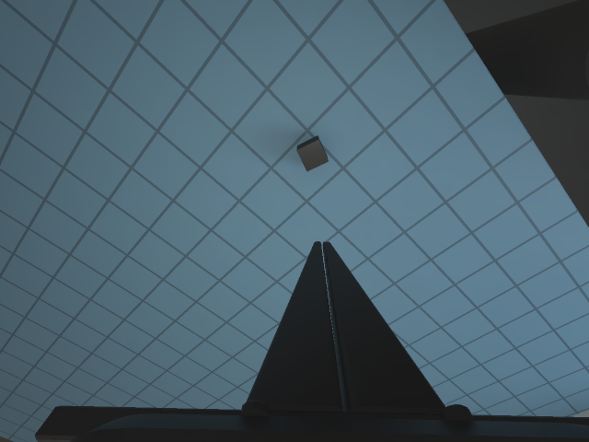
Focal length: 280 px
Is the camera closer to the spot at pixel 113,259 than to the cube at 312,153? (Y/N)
N.
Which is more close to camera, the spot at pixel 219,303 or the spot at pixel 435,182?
It's the spot at pixel 435,182.
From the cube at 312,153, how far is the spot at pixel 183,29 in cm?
Around 16 centimetres, point to point.
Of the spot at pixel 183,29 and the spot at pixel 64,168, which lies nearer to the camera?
It looks like the spot at pixel 183,29 is nearer.
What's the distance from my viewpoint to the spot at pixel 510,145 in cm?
Somewhere near 28 centimetres.
